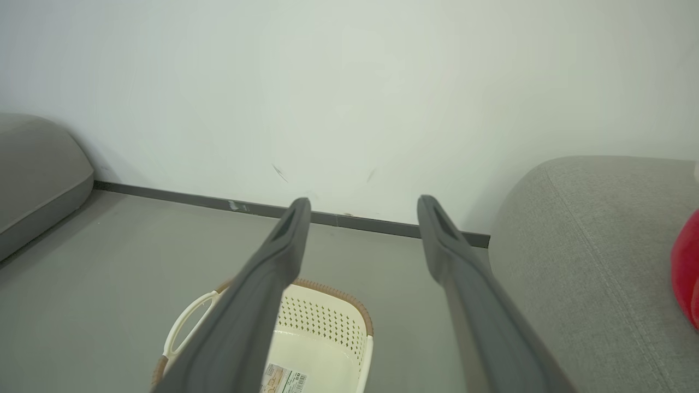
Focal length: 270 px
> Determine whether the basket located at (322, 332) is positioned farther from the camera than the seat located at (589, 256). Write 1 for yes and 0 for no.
1
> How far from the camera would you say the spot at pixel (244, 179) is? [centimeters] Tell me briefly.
I'd say 78.0 cm.
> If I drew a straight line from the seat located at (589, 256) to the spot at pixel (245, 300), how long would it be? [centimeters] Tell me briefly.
Straight line: 36.3 cm.
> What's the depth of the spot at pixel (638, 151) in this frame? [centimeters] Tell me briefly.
The spot at pixel (638, 151) sits about 47.6 cm away.
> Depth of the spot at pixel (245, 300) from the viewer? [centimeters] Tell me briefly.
The spot at pixel (245, 300) sits about 6.7 cm away.
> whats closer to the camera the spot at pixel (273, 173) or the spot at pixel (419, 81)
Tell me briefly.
Closer: the spot at pixel (419, 81)
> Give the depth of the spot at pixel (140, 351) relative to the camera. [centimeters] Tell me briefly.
About 52.9 cm.
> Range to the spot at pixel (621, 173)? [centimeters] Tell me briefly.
About 35.6 cm.
